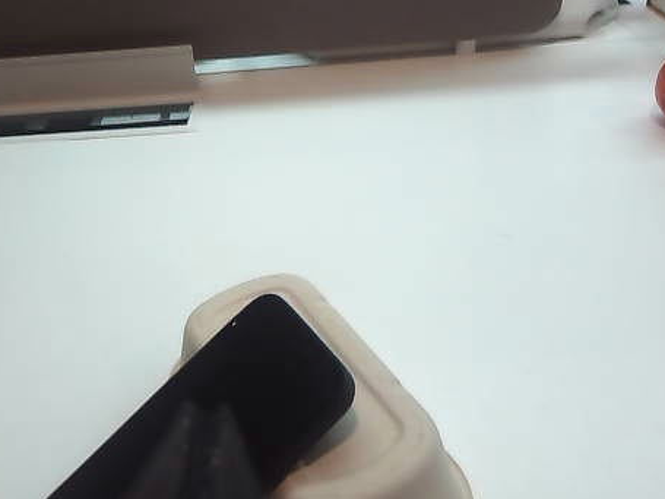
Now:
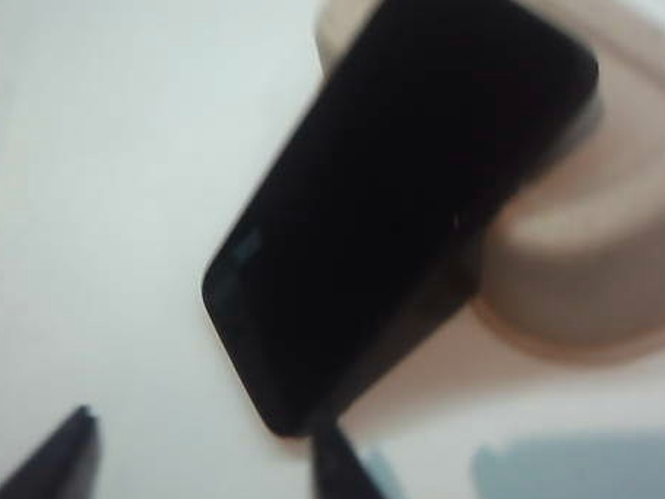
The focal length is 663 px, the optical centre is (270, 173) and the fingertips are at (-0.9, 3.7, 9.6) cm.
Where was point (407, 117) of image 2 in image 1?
[237, 397]
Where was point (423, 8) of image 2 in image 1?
[262, 322]
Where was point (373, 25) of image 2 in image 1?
[229, 326]
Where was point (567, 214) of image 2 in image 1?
[325, 487]
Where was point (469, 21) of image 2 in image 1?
[288, 339]
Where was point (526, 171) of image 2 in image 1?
[305, 453]
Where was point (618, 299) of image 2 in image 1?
out of view
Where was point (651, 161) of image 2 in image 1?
[377, 461]
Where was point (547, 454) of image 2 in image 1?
out of view
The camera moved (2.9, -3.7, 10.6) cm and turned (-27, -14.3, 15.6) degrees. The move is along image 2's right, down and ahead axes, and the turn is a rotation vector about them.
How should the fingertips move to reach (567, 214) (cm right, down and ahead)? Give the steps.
Match in image 1: (325, 487)
Lens distortion: small
Corrected for the turn = (325, 487) rotated by (27, 14.3, -15.6) degrees = (526, 117)
Disparity in y = 117 − 214 = -97 px
Pixels from centre = 117 − 173 = -56 px
Depth = (focal length × move down − pixels from centre × move ahead) ÷ disparity = (663 × (-3.7) − (-56) × 10.6) ÷ (-97) = (-2453.1 − (-593.6)) ÷ (-97) = -1859.5 ÷ (-97) = 19.2 cm
Right of the camera = (x − centre x) × depth ÷ focal length = (567 − 270) × 19.2 ÷ 663 = 8.6 cm
Down from the camera = (y − centre y) × depth ÷ focal length = (214 − 173) × 19.2 ÷ 663 = 1.2 cm
Offset = (right, down, depth) − fingertips = (8.6, 1.2, 19.2) − (-0.9, 3.7, 9.6) = (9.5, -2.5, 9.6) cm
Would closing now pinch that exact spot? no
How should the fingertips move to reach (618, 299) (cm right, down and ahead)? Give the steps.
Match in image 1: out of view, so can't triangulate
Depth by eye ≈ 19.9 cm
Right of the camera = (x − centre x) × depth ÷ focal length = (618 − 270) × 19.9 ÷ 663 = 10.4 cm
Down from the camera = (y − centre y) × depth ÷ focal length = (299 − 173) × 19.9 ÷ 663 = 3.8 cm
Offset = (right, down, depth) − fingertips = (10.4, 3.8, 19.9) − (-0.9, 3.7, 9.6) = (11.3, 0.1, 10.3) cm
Would closing now pinch that exact spot? no
